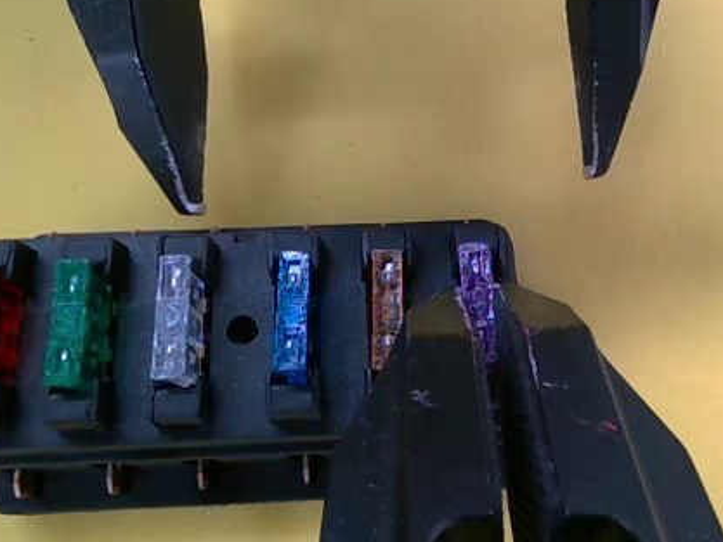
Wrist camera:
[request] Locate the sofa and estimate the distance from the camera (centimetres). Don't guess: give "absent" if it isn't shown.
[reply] absent
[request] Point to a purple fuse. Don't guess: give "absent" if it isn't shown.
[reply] [474, 271]
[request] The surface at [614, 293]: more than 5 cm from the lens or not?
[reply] yes
